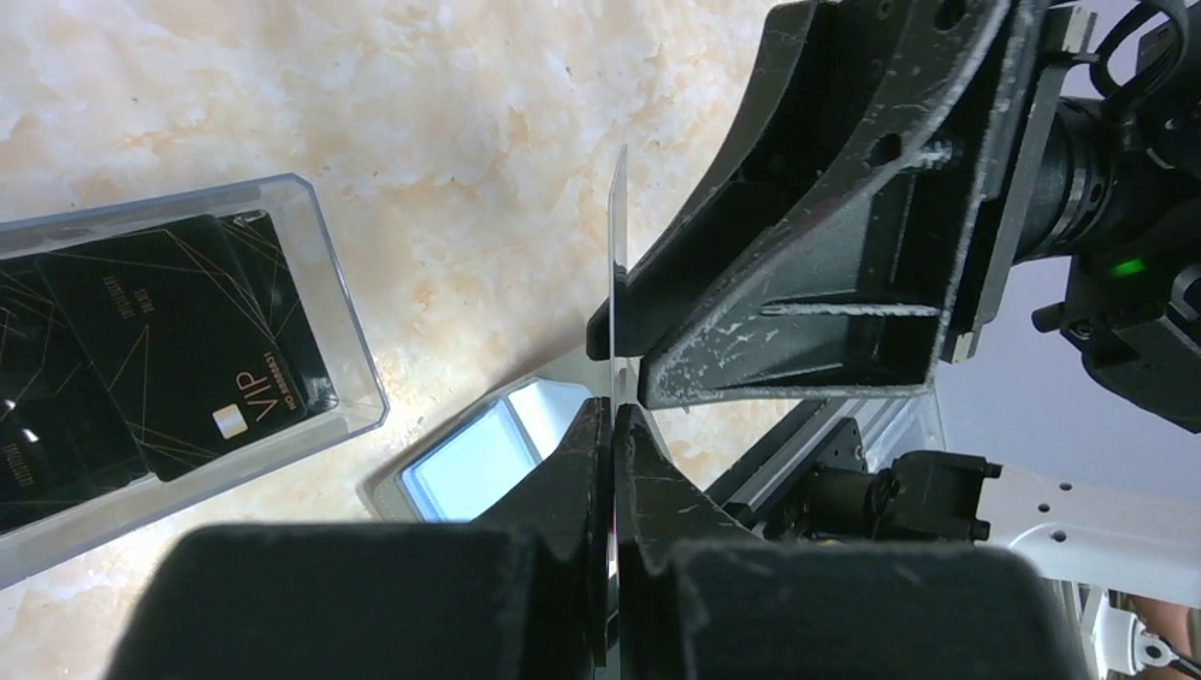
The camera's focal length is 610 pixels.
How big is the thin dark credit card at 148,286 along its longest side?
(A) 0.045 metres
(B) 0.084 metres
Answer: B
